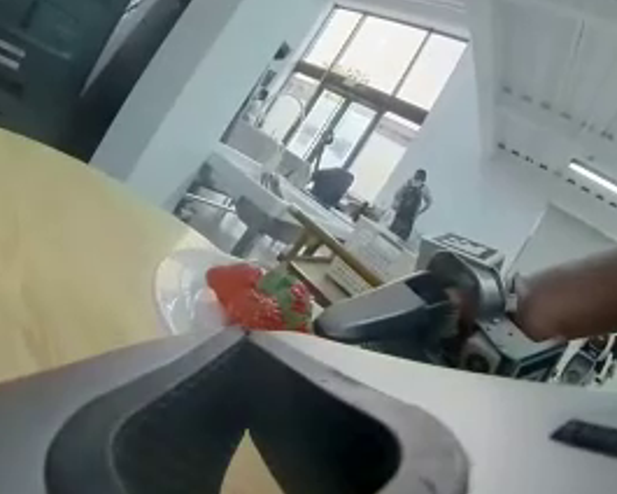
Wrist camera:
Camera distance of point (x=483, y=54)? I need it in m. Round it. Digits only.
Answer: 2.61
What depth would a depth sensor at the camera report for point (x=557, y=24)? I need it in m. Round it. Digits only.
Answer: 2.02
What is the distance between the camera and point (x=278, y=40)? I need it in m. Round it. Digits only.
Answer: 0.86
Point (x=206, y=145) — depth? I need it in m. Round it. Digits only.
Answer: 0.92
So how far away from us is point (x=564, y=94) in this picture? I need it in m. Round it. Digits only.
Answer: 2.80
Distance from camera to point (x=61, y=187): does it exceed 0.6 m? (Y/N)
Answer: N.
What's the camera depth reading for point (x=469, y=348)? I need it in m. Round it. Digits only.
Answer: 0.25
